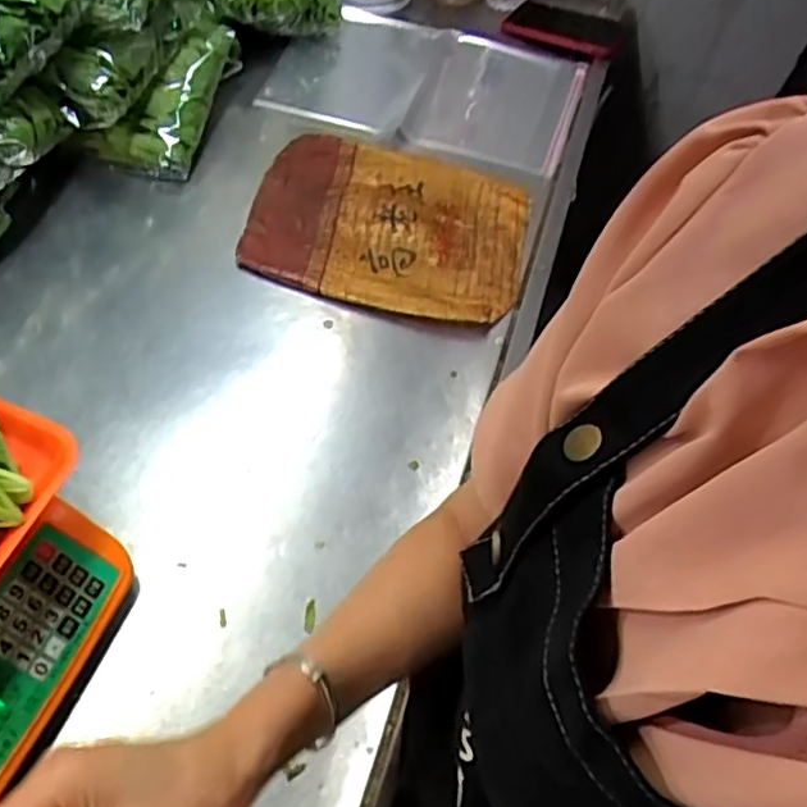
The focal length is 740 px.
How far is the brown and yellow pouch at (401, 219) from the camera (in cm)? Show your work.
Edge pixels: (255, 196), (523, 263)
Real span ~ 30.9 cm
Apparent span = sqrt((523 - 255)**2 + (263 - 196)**2) = 276 px
Depth = focal length * real span / apparent span = 740 * 30.9 / 276 = 82.8 cm
